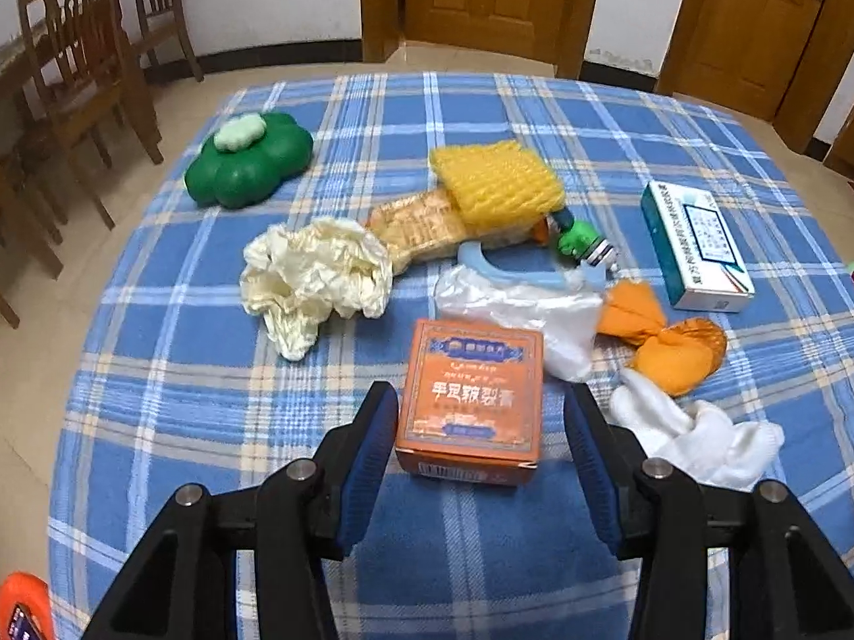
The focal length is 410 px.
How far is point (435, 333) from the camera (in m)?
0.132
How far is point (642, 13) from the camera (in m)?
1.286
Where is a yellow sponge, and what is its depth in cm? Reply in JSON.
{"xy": [499, 183], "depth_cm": 18.4}
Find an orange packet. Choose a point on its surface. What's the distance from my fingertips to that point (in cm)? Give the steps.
Where the fingertips would meet: pixel (485, 392), depth ≈ 13.1 cm
Orange packet: pixel (470, 423), depth ≈ 11.4 cm
Forward = object depth − fingertip depth = 11.4 − 13.1 = -1.7 cm
Right of the fingertips ≈ -0.4 cm
Down from the fingertips ≈ 0.5 cm
Straight-line distance = √(forward² + right² + down²) = √((-1.7)² + (-0.4)² + 0.5²) = 1.8 cm
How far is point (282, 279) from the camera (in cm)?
15.5
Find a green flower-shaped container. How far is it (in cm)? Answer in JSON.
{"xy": [243, 177], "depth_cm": 21.0}
